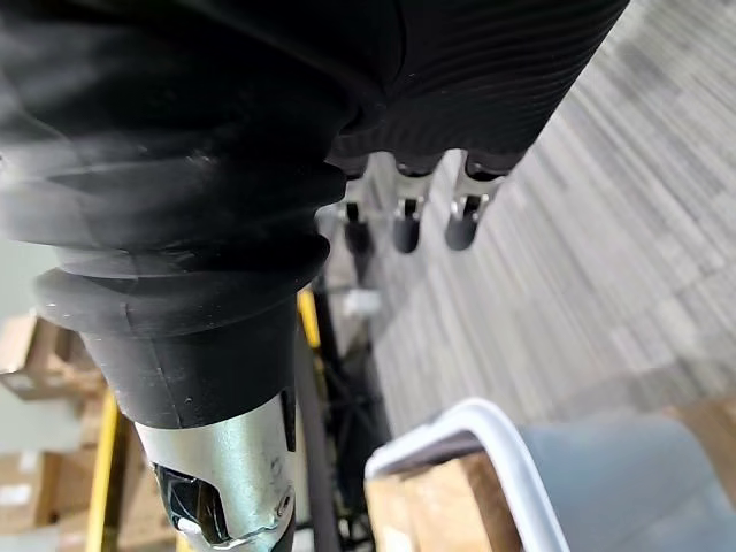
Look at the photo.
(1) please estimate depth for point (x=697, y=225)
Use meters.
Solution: approx. 0.502 meters
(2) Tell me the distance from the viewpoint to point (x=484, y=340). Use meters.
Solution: approx. 0.931 meters
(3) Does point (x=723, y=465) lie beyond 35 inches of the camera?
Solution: no
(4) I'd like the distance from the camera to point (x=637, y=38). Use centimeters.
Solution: approx. 55.9 centimeters
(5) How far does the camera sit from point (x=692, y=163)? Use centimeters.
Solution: approx. 50.3 centimeters
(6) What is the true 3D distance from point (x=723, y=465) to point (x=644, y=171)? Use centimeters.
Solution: approx. 45.4 centimeters
